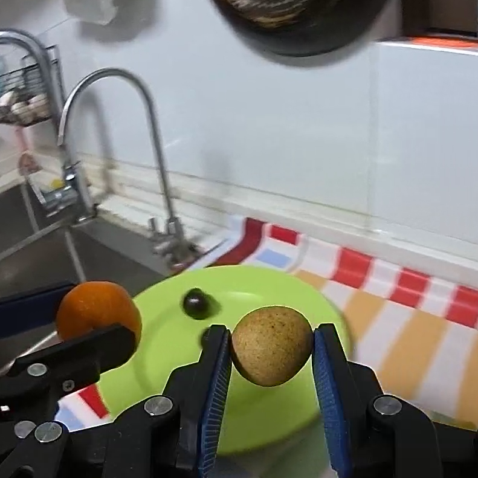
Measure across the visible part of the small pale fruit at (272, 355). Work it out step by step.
Actual span: about 2.6 cm
Edges: (272, 306), (272, 386)
Span in pixels = 386 - 306 = 80 px
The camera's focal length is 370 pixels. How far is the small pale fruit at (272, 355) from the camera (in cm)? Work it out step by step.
Depth = focal length * actual span / span in pixels = 370 * 2.6 / 80 = 12.0 cm
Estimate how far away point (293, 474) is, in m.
0.22
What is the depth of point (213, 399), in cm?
8.6
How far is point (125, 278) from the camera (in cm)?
47.1
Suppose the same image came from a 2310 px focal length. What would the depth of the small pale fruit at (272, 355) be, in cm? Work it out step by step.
Depth = focal length * actual span / span in pixels = 2310 * 2.6 / 80 = 75.1 cm
